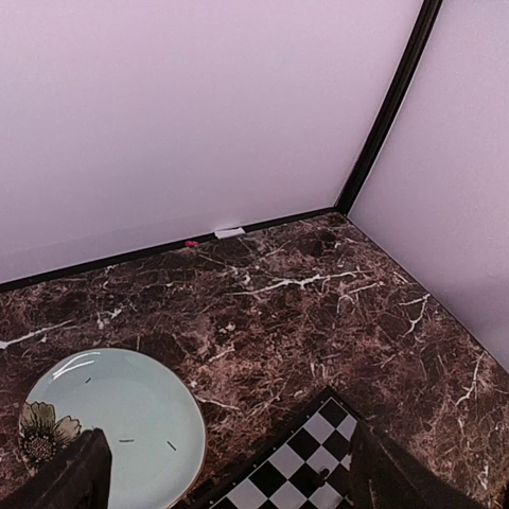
Do we move right or left to line up with the plate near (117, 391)? Tell me briefly.
Answer: Left, that's it.
how far till the fingertips are even with the plate
Tell me briefly.
Answer: 0.221 metres in the pointing direction.
